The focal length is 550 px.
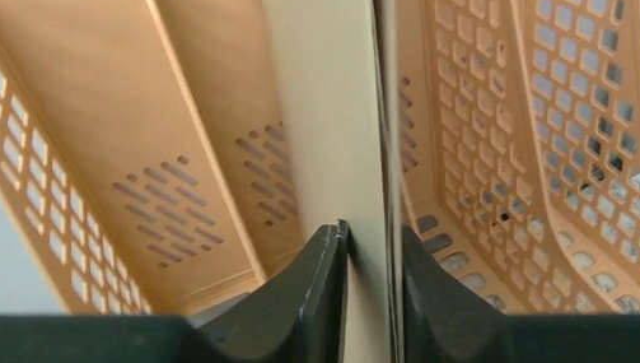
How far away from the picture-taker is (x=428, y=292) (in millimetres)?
91

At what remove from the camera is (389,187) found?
10.2 cm

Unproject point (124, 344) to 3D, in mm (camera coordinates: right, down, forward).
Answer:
(-12, 10, 35)

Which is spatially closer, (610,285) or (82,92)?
(82,92)

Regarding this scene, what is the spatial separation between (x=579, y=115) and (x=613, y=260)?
0.366ft

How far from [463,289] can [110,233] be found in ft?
1.044

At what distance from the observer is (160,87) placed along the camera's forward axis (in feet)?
1.078

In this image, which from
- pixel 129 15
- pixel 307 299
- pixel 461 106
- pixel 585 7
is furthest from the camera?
pixel 461 106

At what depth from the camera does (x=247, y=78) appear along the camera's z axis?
13.44 inches

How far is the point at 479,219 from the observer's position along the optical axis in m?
0.399

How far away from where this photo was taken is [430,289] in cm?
9.2

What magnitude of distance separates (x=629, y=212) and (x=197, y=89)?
0.960ft

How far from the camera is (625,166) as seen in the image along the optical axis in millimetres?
340

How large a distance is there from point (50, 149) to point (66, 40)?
6.0cm

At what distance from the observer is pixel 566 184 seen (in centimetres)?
41.4

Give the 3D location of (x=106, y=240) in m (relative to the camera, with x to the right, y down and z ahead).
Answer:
(-0.131, 0.036, 0.354)

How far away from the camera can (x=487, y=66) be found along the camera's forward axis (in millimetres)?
306

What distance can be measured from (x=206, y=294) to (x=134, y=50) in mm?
202

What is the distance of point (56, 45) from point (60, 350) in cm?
30.0

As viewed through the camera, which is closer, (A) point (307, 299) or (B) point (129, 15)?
(A) point (307, 299)

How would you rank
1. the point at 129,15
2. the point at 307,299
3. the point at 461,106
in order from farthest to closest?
the point at 461,106
the point at 129,15
the point at 307,299

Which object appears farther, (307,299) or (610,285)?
(610,285)

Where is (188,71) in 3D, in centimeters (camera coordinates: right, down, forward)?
(-7.6, -6.4, 32.7)
